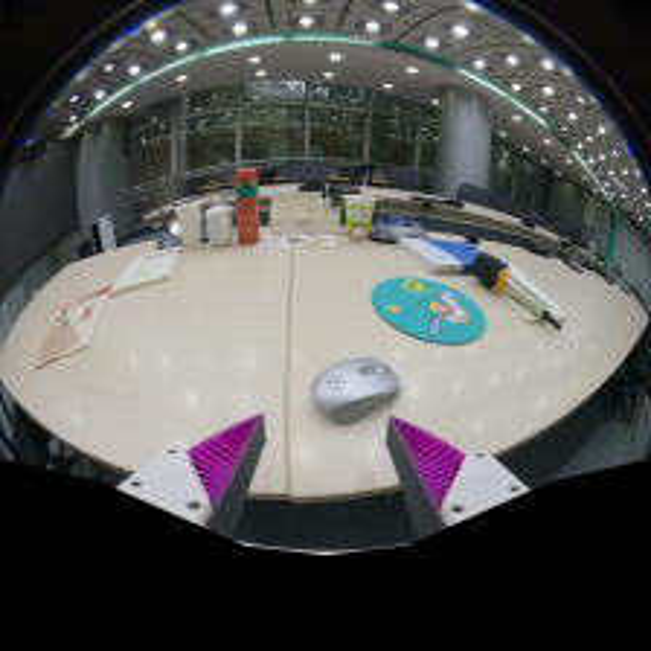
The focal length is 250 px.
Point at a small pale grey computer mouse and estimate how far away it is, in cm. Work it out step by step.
Pixel: (353, 387)
Edges: (342, 361), (368, 413)
Size in the image = sqrt((368 - 342)^2 + (413 - 361)^2) = 58 px
Actual size ≈ 6.1 cm
Depth = focal length * actual size / size in the image = 250 * 6.1 / 58 = 26.3 cm
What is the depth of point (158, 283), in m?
0.488
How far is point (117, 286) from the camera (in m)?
0.467
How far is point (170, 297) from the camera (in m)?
0.434
